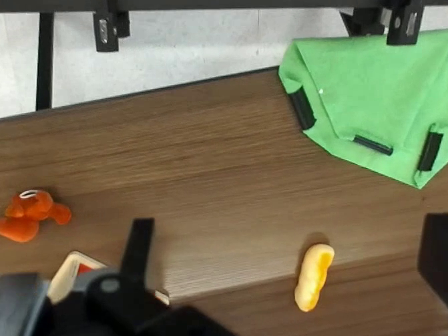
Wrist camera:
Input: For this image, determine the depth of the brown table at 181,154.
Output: Around 57.4 cm
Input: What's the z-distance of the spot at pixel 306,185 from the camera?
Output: Around 59.9 cm
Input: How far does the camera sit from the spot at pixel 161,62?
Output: Around 124.4 cm
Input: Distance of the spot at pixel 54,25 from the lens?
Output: Around 118.2 cm
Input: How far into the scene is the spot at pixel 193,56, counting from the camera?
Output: Around 124.2 cm
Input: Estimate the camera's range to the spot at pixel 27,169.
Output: Around 57.1 cm
